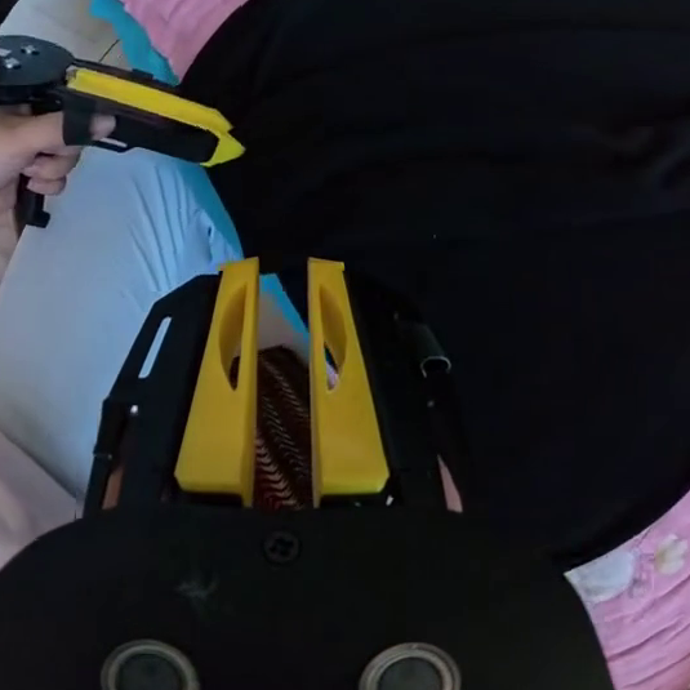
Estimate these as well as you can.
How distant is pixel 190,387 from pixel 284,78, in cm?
16.5 cm
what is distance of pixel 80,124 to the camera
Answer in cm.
10.7 cm
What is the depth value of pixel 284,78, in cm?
15.1 cm
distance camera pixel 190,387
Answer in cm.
7.5 cm
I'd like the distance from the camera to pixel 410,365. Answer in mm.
87 mm
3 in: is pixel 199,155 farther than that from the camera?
yes
